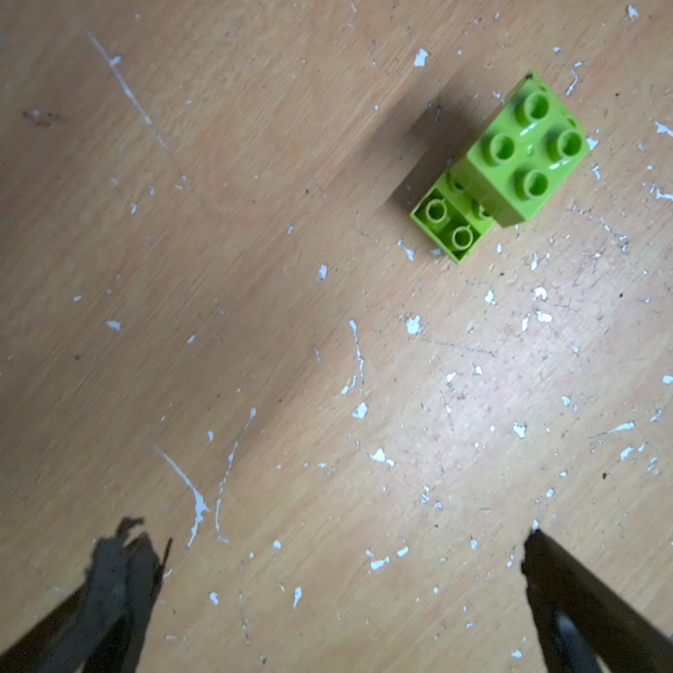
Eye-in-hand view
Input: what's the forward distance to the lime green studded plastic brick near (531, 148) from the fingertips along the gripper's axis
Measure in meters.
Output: 0.081
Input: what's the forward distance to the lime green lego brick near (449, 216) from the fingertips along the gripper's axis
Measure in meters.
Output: 0.120
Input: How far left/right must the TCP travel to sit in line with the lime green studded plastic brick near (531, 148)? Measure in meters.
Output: right 0.068
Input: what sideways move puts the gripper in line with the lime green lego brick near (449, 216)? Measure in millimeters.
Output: right 54
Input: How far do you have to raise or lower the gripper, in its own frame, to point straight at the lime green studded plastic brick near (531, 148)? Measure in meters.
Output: up 0.085
